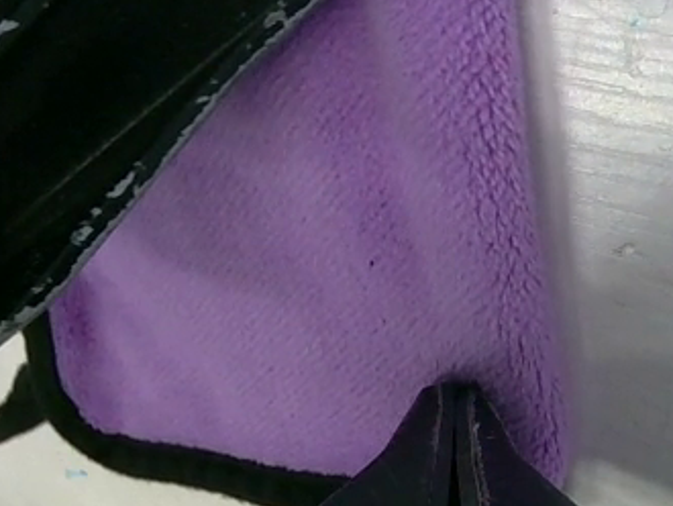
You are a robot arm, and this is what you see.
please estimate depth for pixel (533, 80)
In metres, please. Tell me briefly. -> 0.120 meters, roughly.
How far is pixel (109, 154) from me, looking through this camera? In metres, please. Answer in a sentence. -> That's 0.110 meters.
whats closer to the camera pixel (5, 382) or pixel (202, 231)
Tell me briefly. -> Closer: pixel (202, 231)
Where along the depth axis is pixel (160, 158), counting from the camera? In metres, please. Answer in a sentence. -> It's 0.112 meters away.
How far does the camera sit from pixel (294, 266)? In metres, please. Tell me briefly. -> Looks like 0.155 meters.
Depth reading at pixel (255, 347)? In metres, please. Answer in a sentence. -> The depth is 0.169 meters.
